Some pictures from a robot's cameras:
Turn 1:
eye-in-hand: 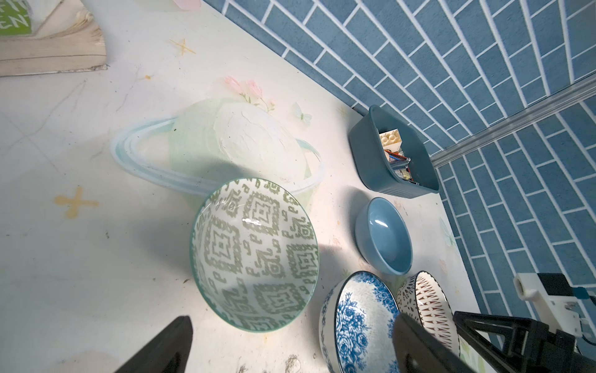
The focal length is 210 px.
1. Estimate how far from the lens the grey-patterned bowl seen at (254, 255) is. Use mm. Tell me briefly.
201 mm from the camera.
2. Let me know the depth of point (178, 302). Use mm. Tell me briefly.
It's about 173 mm away.
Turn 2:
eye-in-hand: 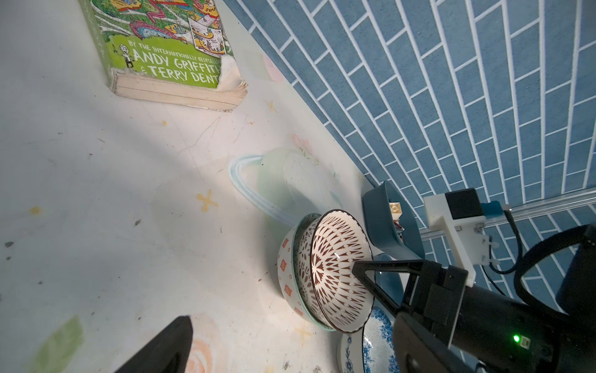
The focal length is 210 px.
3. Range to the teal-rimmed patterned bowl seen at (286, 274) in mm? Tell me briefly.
Maybe 201 mm.
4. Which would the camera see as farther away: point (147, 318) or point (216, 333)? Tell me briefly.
Point (216, 333), by depth.
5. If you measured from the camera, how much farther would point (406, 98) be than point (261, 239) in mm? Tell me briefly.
I'd say 220 mm.
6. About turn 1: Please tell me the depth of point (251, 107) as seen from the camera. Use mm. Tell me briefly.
Maybe 302 mm.
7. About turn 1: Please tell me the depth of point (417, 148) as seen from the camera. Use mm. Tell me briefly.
About 531 mm.
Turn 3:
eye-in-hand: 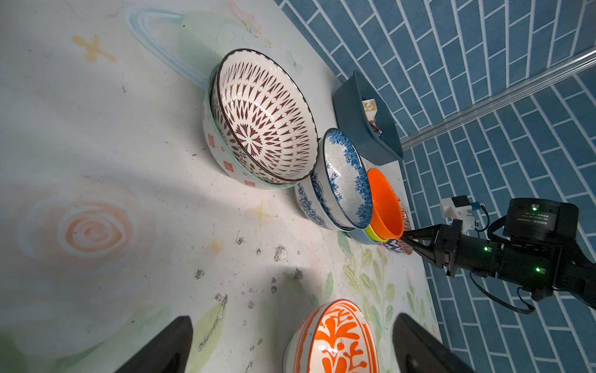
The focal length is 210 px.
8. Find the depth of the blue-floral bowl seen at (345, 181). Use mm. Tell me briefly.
The depth is 311 mm.
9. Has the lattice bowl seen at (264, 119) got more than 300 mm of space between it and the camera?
No.
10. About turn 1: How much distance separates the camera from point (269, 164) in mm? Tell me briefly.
284 mm.
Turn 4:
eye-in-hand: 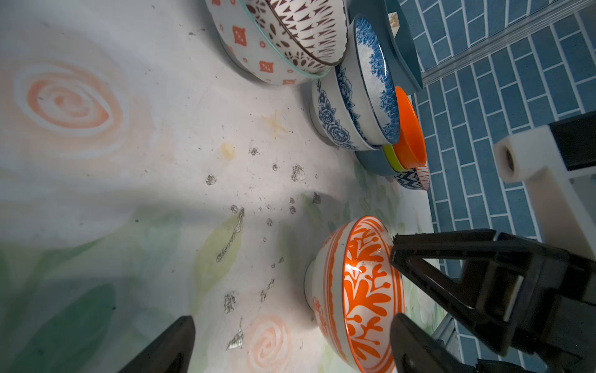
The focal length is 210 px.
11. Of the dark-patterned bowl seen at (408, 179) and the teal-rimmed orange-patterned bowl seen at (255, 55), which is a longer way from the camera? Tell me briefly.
The dark-patterned bowl is further away.
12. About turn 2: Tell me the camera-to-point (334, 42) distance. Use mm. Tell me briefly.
408 mm, roughly.
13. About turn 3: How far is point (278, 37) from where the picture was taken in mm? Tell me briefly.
It's 380 mm away.
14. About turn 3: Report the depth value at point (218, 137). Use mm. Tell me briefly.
Its depth is about 154 mm.
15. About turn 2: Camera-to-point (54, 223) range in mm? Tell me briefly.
Somewhere near 132 mm.
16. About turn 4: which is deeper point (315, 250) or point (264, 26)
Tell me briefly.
That's point (315, 250).
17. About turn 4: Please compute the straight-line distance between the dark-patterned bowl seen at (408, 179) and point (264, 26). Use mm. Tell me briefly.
I get 338 mm.
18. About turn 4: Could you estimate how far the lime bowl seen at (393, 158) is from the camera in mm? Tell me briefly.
283 mm.
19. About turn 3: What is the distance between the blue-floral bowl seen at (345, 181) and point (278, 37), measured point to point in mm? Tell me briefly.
The distance is about 281 mm.
